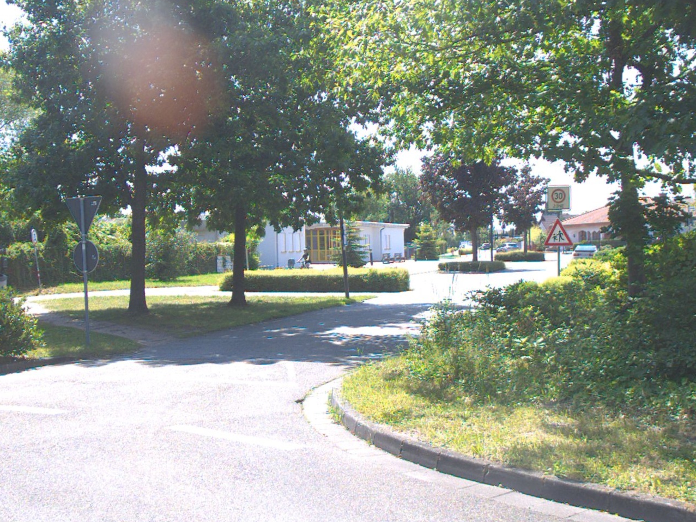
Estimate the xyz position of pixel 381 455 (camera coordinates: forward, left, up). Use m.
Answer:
(7.42, -0.28, -1.55)

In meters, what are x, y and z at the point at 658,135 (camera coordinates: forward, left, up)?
(9.91, -3.43, 1.33)

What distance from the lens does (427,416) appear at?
809 cm

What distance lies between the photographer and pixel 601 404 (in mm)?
8296

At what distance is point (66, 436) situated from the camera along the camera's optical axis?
767cm

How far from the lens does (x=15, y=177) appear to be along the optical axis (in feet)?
75.5

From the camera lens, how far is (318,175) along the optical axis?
80.0 feet

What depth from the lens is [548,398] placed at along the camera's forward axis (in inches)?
341

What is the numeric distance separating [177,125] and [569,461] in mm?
15637

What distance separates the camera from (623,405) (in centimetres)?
819

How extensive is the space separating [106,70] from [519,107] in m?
9.83

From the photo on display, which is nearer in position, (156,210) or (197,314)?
(197,314)

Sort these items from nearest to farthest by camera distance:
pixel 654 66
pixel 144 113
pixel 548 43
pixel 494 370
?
pixel 494 370, pixel 548 43, pixel 654 66, pixel 144 113

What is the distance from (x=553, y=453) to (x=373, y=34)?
215 inches

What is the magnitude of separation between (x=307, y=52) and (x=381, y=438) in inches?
517

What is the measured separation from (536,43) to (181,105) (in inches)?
380

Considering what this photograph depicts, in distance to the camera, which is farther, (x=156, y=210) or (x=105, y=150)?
(x=156, y=210)

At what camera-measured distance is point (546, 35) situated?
12.1m

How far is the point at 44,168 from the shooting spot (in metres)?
20.1

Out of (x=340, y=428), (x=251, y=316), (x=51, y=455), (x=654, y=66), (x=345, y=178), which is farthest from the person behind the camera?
(x=345, y=178)

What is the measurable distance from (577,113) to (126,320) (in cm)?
1334

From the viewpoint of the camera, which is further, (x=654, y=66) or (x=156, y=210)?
(x=156, y=210)

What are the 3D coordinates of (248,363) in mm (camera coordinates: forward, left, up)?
(13379, 1514, -1497)
